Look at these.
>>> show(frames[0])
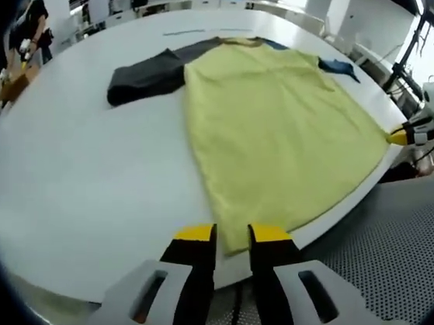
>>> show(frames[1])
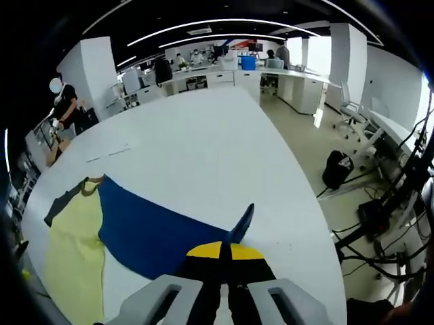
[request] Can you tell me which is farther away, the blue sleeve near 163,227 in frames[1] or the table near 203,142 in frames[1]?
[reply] The table, it's more distant.
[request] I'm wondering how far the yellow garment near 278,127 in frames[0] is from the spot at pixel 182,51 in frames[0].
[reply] Somewhere around 27.2 cm.
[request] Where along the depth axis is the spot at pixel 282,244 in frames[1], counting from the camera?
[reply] Approximately 17.4 cm.
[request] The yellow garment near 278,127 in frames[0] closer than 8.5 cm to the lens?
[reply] No.
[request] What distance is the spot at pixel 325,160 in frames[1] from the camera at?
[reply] Roughly 136.6 cm from the viewpoint.
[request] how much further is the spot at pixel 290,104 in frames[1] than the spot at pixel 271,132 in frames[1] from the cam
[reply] 203.5 cm farther.
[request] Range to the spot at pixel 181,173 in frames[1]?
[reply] The depth is 29.0 cm.
